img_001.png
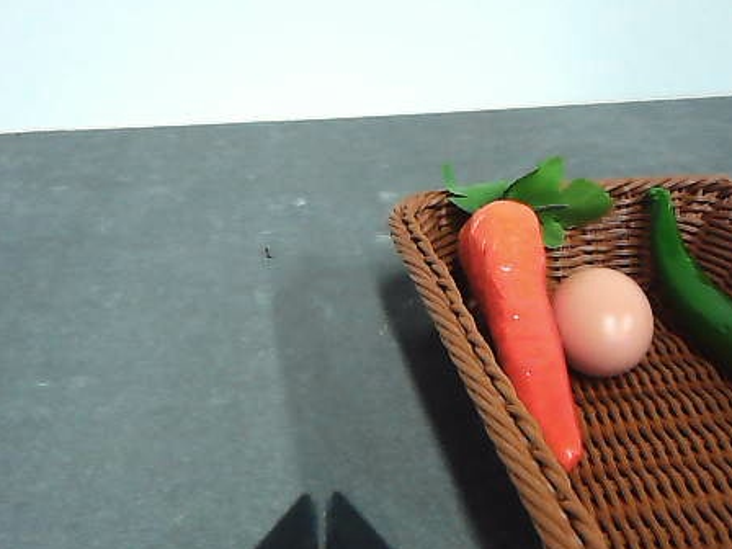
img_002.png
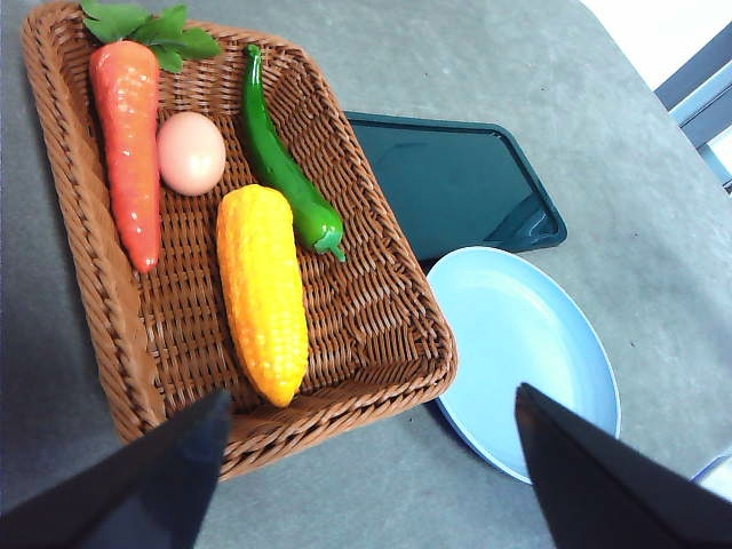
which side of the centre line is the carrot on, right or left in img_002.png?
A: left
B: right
A
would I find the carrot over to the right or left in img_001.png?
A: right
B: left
A
